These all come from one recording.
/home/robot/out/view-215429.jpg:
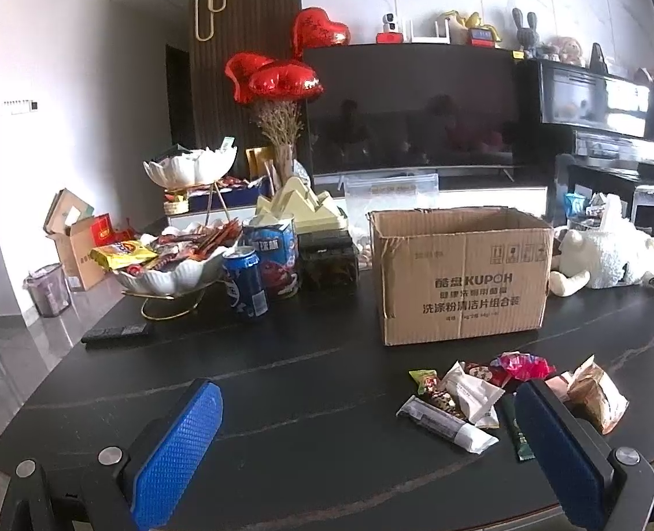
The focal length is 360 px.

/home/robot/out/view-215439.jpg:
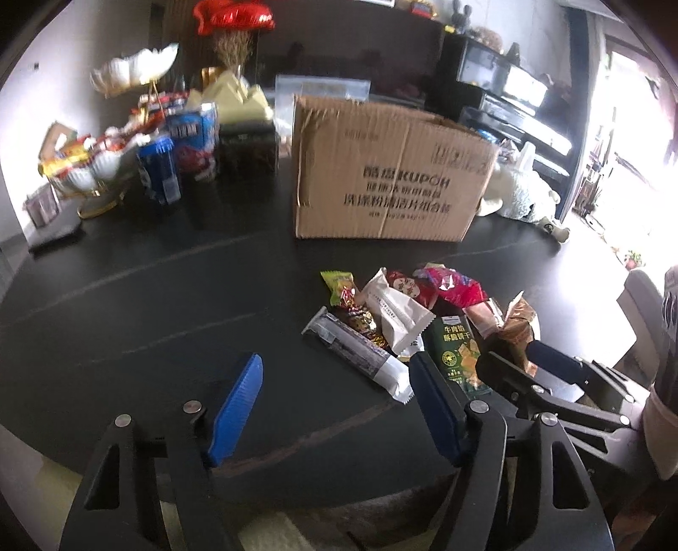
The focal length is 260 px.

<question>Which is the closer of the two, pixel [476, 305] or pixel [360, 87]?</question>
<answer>pixel [476, 305]</answer>
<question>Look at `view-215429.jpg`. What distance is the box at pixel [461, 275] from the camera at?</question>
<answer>about 0.40 metres</answer>
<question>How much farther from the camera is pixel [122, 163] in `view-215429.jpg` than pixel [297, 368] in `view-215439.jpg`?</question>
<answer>2.54 metres</answer>
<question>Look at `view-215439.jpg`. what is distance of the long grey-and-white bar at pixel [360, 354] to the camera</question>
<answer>about 0.20 metres</answer>
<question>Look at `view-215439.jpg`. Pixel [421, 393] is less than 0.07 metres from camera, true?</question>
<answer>no</answer>
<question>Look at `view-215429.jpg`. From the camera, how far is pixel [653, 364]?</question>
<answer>about 0.31 metres</answer>
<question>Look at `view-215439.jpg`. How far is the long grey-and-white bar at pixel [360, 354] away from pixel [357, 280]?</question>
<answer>about 0.09 metres</answer>
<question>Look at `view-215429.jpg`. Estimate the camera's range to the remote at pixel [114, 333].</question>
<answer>about 0.55 metres</answer>
